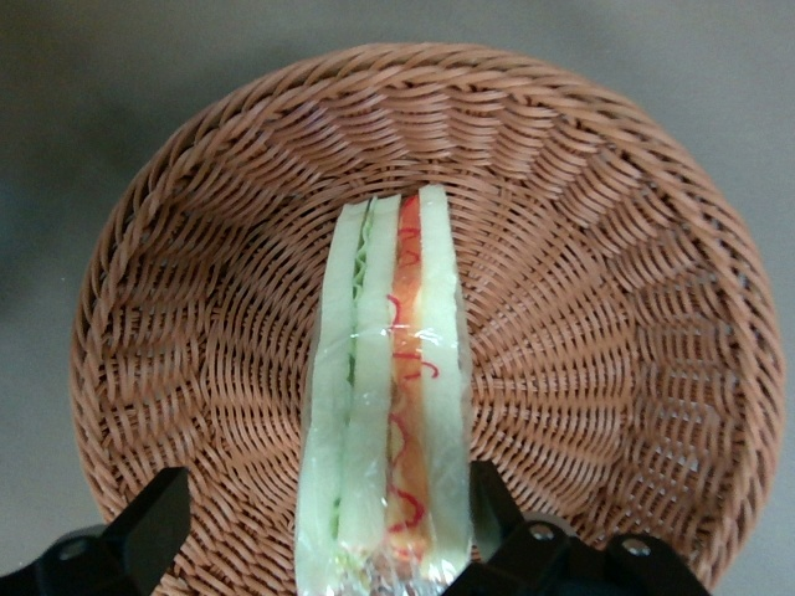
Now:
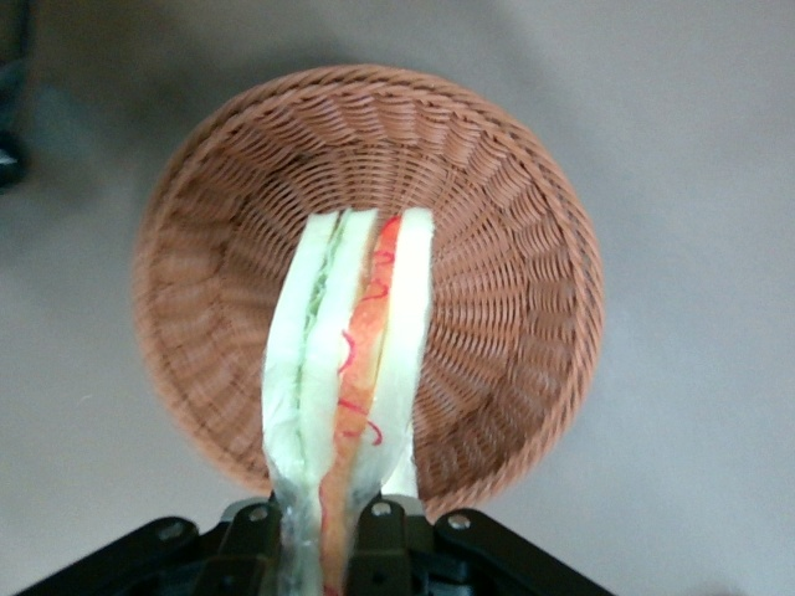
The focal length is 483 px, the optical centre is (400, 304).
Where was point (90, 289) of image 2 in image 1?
[32, 420]
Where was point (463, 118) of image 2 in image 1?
[527, 101]
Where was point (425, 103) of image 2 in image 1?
[464, 89]
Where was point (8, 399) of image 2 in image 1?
out of view
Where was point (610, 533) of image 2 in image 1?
out of view
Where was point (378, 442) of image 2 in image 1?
moved
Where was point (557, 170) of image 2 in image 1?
[683, 157]
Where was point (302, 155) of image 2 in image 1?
[292, 197]
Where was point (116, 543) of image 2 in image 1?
on the gripper
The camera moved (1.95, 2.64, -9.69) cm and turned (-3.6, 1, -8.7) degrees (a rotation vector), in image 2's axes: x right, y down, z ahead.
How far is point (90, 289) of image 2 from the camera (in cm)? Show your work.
In image 1: (32, 420)
Lens distortion: small
Corrected for the turn = (32, 420) rotated by (3.6, -1, 8.7) degrees = (11, 332)
Parallax in x = 11 - 90 = -79 px
Pixels from centre = 11 - 400 = -389 px
Depth = (focal length * move right - pixels from centre * move ahead) / parallax = (483 * 1.95 - (-389) * (-9.69)) / (-79) = (941.85 - 3769.41) / (-79) = -2827.56 / (-79) = 35.8 cm
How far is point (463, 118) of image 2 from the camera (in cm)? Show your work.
In image 1: (527, 101)
Lens distortion: small
Corrected for the turn = (527, 101) rotated by (3.6, -1, 8.7) degrees = (554, 87)
Parallax in x = 554 - 463 = 91 px
Pixels from centre = 554 - 400 = 154 px
Depth = (focal length * move right - pixels from centre * move ahead) / parallax = (483 * 1.95 - 154 * (-9.69)) / 91 = (941.85 - (-1492.26)) / 91 = 2434.11 / 91 = 26.7 cm
